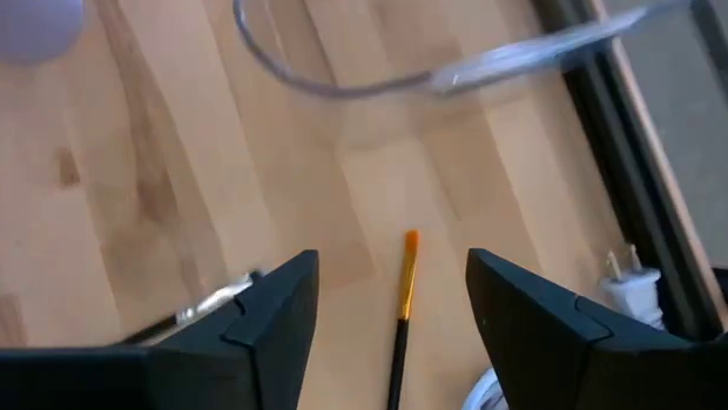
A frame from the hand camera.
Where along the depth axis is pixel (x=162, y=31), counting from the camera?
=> From the viewpoint of this photo, pixel (x=162, y=31) is 8.3 inches away.
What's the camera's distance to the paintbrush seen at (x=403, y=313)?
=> The distance between the lens and the paintbrush seen at (x=403, y=313) is 8.0 inches.
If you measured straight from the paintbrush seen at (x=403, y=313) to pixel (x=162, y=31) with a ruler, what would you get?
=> A string stretched from the paintbrush seen at (x=403, y=313) to pixel (x=162, y=31) would measure 8.1 inches.
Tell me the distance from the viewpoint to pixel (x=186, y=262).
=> Pixel (x=186, y=262) sits 7.9 inches from the camera.
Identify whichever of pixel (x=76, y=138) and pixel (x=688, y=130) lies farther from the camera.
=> Checking pixel (x=76, y=138) against pixel (x=688, y=130), the farther from the camera turns out to be pixel (x=688, y=130).
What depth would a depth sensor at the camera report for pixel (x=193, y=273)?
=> From where the picture was taken, pixel (x=193, y=273) is about 7.9 inches away.
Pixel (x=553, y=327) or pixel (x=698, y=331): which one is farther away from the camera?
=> Between pixel (x=698, y=331) and pixel (x=553, y=327), the one that lies farther from the camera is pixel (x=698, y=331).
